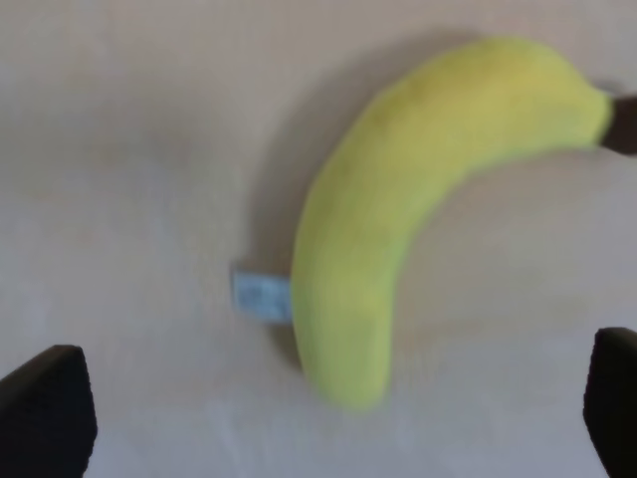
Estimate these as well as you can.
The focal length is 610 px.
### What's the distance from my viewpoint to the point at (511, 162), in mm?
Roughly 235mm.

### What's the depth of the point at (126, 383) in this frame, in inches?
It's 10.7in away.

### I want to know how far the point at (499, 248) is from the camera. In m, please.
It's about 0.245m away.

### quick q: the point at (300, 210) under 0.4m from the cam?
Yes.

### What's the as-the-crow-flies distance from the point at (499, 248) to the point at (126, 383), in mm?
Straight line: 171mm.

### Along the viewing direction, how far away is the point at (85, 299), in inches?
Approximately 10.3in.

